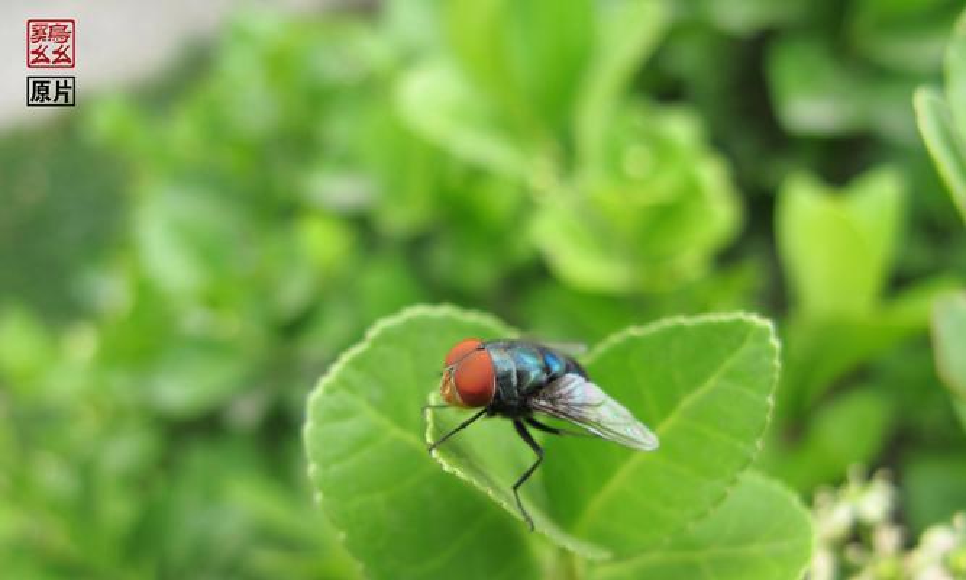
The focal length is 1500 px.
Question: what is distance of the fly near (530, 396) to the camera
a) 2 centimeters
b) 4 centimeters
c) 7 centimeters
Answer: c

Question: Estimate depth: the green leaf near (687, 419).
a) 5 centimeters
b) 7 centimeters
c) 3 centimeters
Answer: b

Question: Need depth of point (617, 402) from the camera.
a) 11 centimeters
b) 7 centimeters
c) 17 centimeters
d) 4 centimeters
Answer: b

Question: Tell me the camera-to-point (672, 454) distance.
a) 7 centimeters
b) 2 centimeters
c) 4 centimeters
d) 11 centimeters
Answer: a

